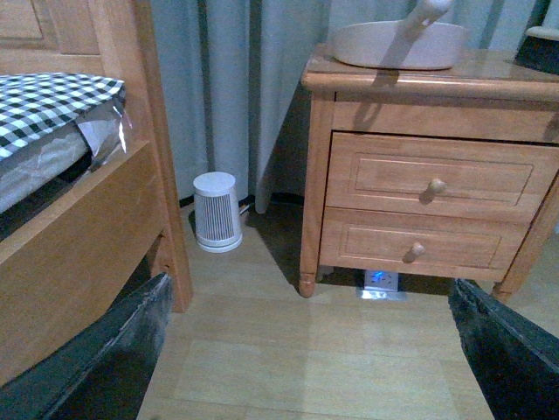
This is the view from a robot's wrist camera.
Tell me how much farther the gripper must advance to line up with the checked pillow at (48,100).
321 mm
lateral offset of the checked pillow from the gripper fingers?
266 mm to the left
